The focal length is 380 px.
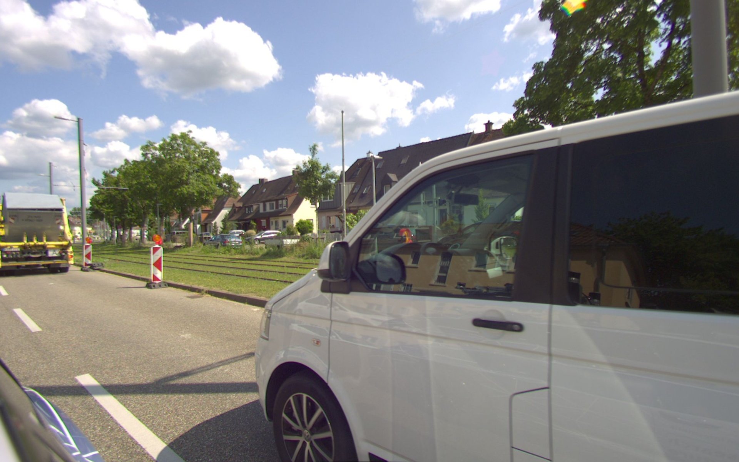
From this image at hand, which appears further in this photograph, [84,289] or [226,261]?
[226,261]

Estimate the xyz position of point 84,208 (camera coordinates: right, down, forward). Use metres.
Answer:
(-17.35, -1.27, 23.84)

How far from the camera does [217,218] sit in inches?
2785

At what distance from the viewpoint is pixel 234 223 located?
61.9 m

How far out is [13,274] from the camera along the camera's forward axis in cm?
1512

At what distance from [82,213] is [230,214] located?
43029 mm

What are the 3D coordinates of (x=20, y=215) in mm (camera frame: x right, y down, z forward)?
(-12963, -520, 14497)

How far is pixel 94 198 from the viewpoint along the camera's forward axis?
211 feet

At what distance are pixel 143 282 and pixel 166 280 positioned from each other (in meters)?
1.34

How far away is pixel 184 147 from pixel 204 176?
306cm

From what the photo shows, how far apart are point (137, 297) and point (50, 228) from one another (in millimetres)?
9338

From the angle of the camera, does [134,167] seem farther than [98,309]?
Yes

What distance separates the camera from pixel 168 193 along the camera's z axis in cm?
3824

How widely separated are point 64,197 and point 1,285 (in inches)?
216

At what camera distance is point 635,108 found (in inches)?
52.6

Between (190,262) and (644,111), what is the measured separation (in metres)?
24.4

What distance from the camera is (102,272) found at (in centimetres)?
1691

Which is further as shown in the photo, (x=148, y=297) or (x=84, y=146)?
(x=84, y=146)

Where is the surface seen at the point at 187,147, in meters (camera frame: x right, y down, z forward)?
(-16.88, -7.64, 36.82)

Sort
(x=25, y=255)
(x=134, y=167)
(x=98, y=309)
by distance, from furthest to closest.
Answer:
(x=134, y=167)
(x=25, y=255)
(x=98, y=309)

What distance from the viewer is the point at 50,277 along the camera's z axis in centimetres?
1532

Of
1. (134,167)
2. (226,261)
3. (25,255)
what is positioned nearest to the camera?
(25,255)

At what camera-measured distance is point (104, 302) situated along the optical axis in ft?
29.1
